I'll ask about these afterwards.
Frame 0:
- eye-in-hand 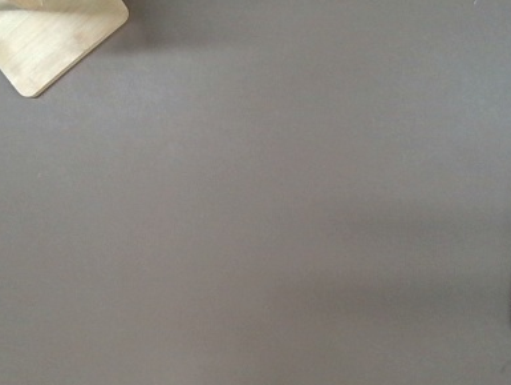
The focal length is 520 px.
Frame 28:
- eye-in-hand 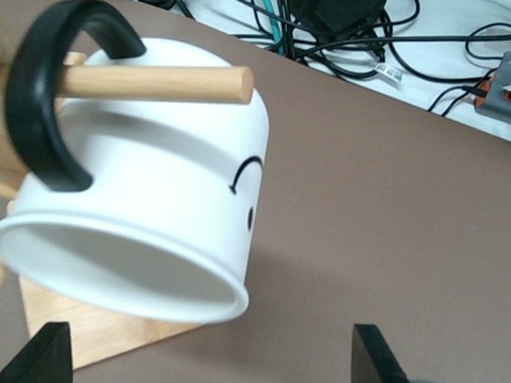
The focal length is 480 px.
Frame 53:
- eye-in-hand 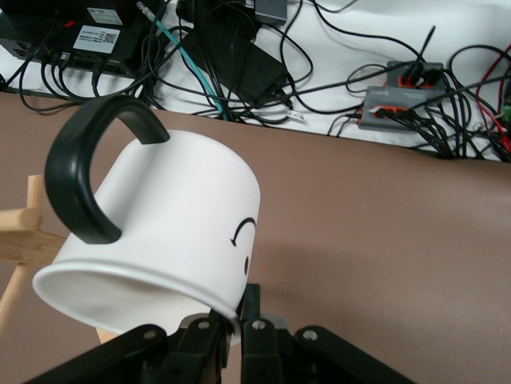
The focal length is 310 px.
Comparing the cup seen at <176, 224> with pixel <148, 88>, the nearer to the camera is the cup seen at <176, 224>.
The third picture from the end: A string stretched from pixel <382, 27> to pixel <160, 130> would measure 11 inches.
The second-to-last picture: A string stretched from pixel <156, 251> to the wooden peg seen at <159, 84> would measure 4 inches.
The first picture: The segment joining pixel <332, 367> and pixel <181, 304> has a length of 8 inches.
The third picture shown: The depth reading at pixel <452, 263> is 17 inches.
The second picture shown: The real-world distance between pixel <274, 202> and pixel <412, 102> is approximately 8 inches.
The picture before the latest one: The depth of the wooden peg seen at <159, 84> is 5 inches.
